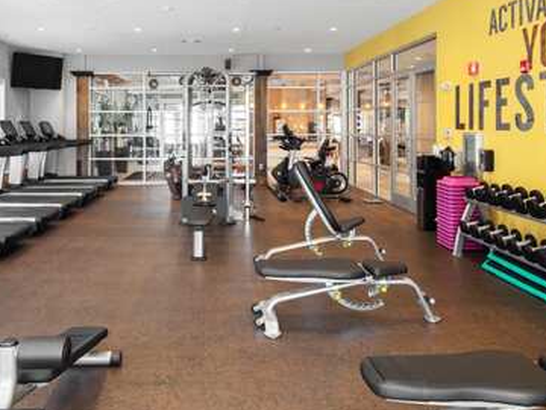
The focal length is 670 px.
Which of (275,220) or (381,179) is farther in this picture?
(381,179)

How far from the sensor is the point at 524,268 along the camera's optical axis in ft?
17.9

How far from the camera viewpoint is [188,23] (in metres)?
9.79

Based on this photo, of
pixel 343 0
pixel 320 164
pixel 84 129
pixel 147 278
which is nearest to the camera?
pixel 147 278

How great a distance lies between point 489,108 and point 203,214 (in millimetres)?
2995

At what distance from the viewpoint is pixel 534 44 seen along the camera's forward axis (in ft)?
19.3

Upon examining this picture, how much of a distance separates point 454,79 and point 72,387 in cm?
603

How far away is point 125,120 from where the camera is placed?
1428 cm

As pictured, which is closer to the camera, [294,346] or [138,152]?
[294,346]

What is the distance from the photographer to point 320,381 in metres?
3.16

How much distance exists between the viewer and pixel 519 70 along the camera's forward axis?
6147mm

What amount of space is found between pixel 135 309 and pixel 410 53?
6622mm

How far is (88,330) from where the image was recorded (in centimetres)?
300

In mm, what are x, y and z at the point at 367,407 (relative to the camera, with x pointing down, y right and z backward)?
(860, 399, -2868)

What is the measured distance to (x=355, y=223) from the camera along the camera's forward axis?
189 inches

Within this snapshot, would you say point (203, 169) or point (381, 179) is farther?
point (381, 179)

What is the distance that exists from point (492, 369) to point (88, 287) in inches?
134

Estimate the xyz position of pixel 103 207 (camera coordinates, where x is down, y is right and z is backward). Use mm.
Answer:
(34, -2617, -10186)

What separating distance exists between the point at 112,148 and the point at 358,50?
5497 mm

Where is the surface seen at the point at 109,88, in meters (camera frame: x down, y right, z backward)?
(-2.49, -3.50, -14.20)

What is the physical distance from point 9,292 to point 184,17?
220 inches

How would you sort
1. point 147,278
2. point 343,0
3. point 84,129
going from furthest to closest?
point 84,129 → point 343,0 → point 147,278

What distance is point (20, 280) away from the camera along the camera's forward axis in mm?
5129
